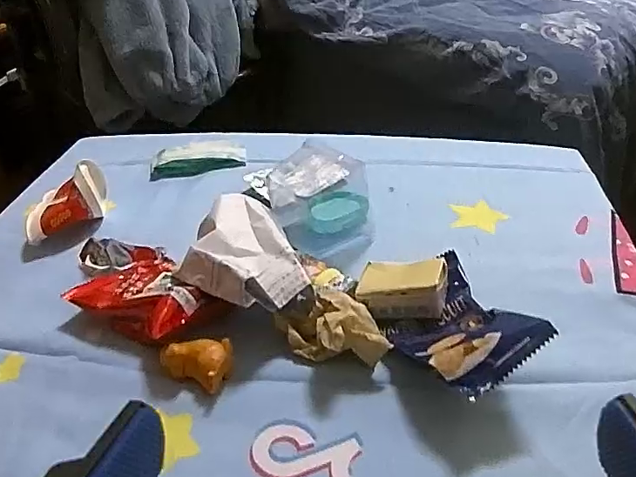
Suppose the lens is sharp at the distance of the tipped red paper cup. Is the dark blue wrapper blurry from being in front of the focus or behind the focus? in front of the focus
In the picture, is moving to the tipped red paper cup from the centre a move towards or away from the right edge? away from
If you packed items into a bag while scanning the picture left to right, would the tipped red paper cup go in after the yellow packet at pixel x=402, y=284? no
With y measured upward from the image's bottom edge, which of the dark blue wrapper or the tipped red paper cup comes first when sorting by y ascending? the dark blue wrapper
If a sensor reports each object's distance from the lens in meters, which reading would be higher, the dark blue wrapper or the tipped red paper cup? the tipped red paper cup
